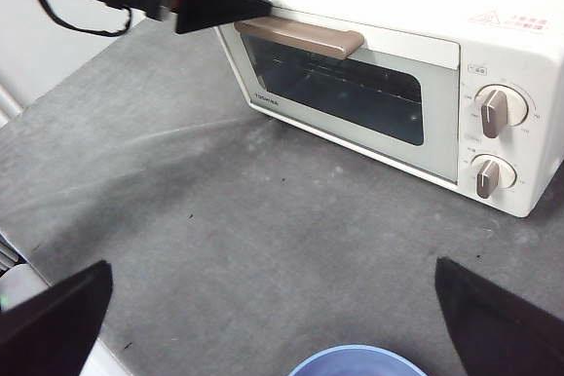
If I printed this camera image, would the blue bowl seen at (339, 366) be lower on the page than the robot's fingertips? Yes.
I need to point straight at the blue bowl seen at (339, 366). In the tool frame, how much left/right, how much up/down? Right by 5.1 cm / down by 19.5 cm.
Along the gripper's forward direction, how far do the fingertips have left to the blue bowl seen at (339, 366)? 15.9 cm.
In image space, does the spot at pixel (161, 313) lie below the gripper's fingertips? Yes.
